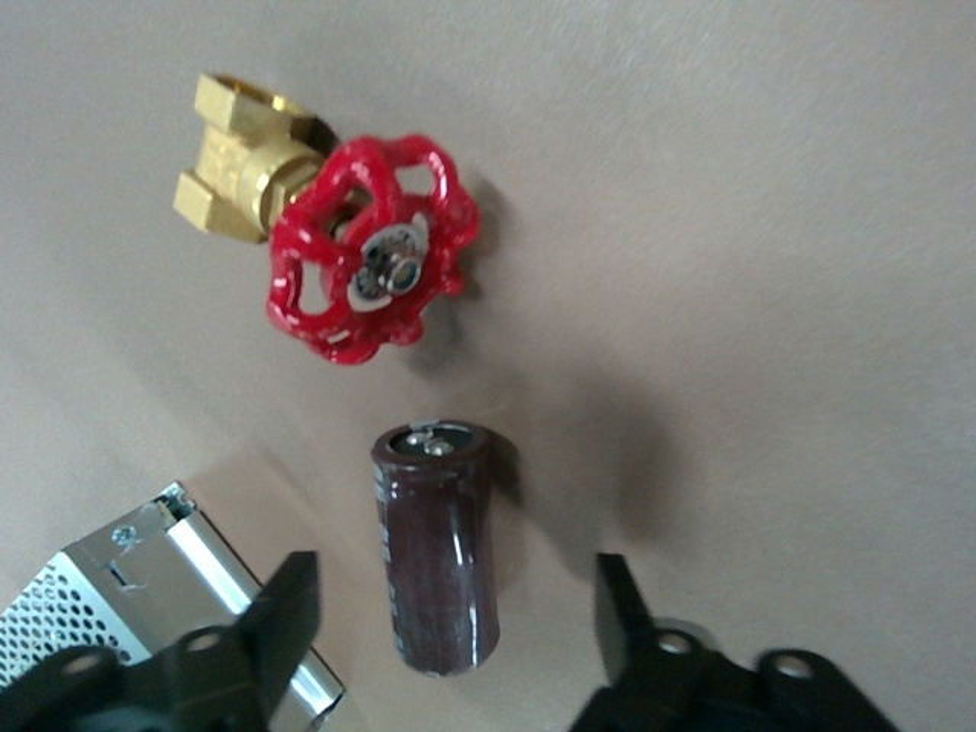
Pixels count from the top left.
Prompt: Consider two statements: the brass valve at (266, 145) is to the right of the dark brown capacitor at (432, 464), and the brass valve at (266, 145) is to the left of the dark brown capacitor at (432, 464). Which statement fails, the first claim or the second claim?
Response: the first claim

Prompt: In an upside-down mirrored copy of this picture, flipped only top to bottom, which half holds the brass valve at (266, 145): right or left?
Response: left

